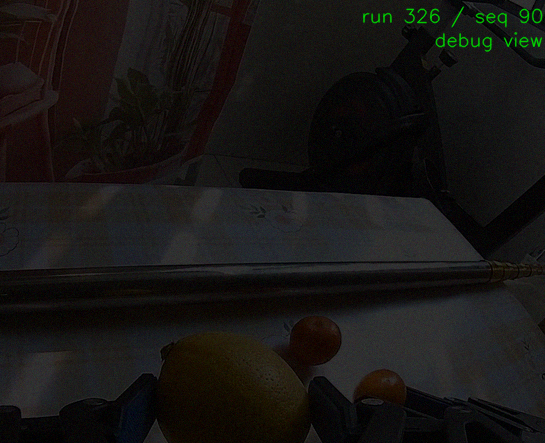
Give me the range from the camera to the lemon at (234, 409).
Approx. 4.6 in.

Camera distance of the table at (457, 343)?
Approx. 14.2 in.

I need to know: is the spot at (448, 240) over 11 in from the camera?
Yes.

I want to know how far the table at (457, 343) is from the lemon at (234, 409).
Approx. 12.5 in.

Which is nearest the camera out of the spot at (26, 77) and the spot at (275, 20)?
The spot at (26, 77).

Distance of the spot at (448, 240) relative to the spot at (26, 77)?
Approx. 25.2 in.

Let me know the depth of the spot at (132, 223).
Approx. 12.9 in.

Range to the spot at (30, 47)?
Approx. 18.1 in.

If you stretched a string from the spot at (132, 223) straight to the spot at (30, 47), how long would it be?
Approx. 14.1 in.

